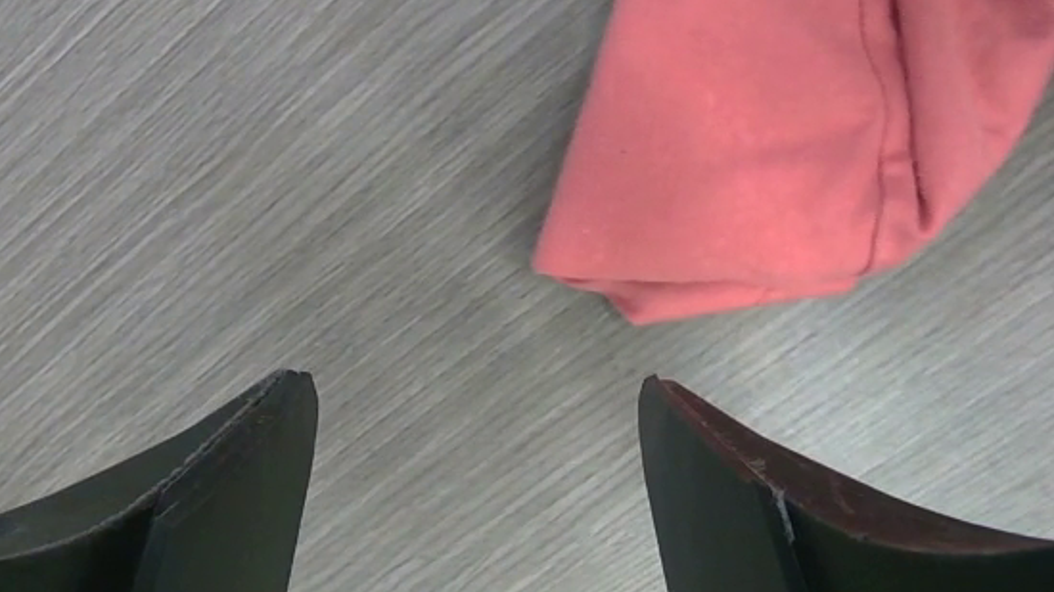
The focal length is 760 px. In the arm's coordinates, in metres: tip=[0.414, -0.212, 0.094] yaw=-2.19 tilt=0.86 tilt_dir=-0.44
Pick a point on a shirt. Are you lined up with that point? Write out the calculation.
Shirt: at (779, 127)
Where the gripper would land, going straight down: (531, 354)
Error right in the image ≈ 0.064 m
Error up in the image ≈ 0.059 m
Image right, in the arm's axes = (cos(yaw), sin(yaw)) = (cos(-2.19), sin(-2.19)) = (-0.580, -0.814)
Image up, in the arm's axes = (-sin(yaw), cos(yaw)) = (0.814, -0.580)
Move = error right × image right + error up × image up = 0.064 × (-0.580, -0.814) + 0.059 × (0.814, -0.580) = (0.011, -0.086) m
Goal = tip + move = (0.414, -0.212) + (0.011, -0.086) = (0.425, -0.298) m
Length of the move = √(0.011² + (-0.086)²) = 0.087 m
Lined up (within 0.02 m)? 0.087 ≥ 0.02, so no
